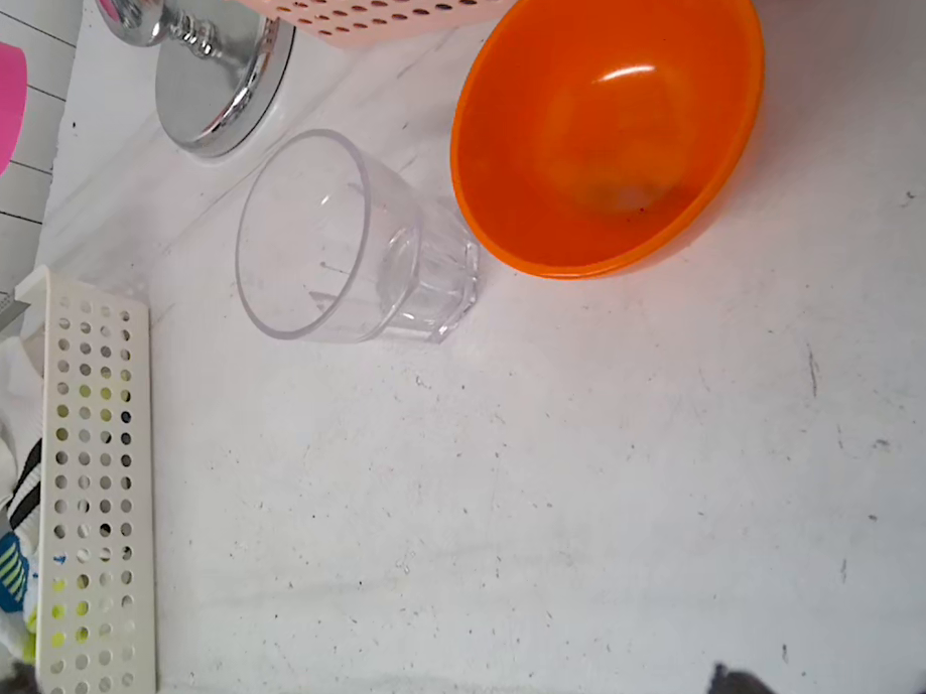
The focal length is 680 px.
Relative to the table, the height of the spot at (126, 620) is 2.3 cm.
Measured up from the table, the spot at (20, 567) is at 6.4 cm.
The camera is 26.7 cm above the table.
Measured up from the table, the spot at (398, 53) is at 0.0 cm.
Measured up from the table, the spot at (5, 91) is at 14.1 cm.
